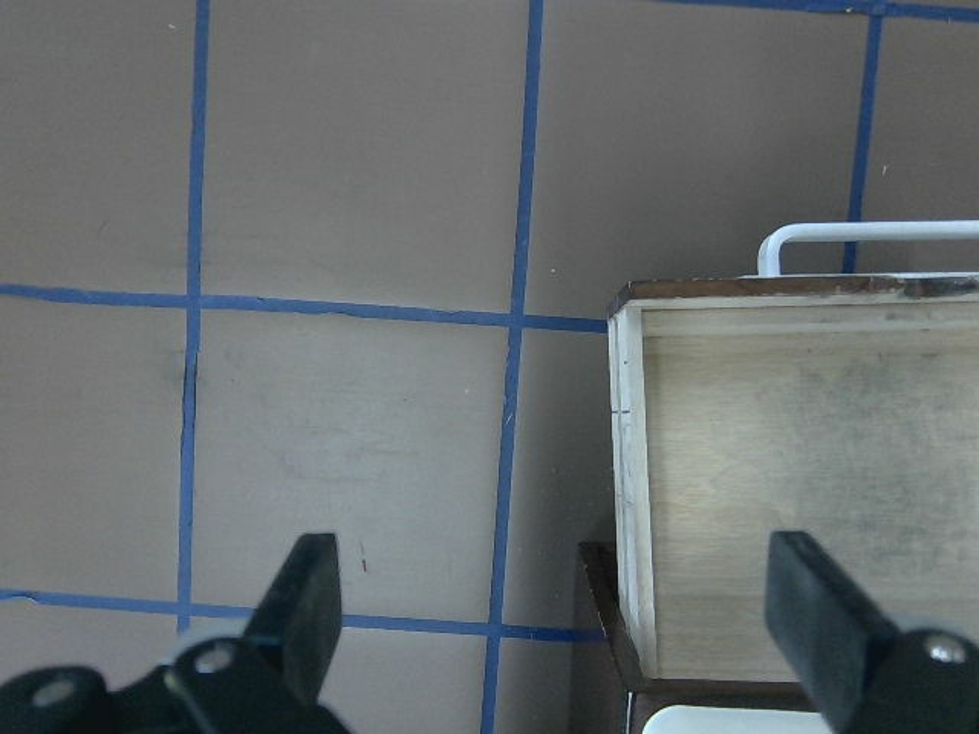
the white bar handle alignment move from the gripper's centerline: Right 0.165m, then up 0.063m.
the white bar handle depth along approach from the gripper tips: 0.253m.
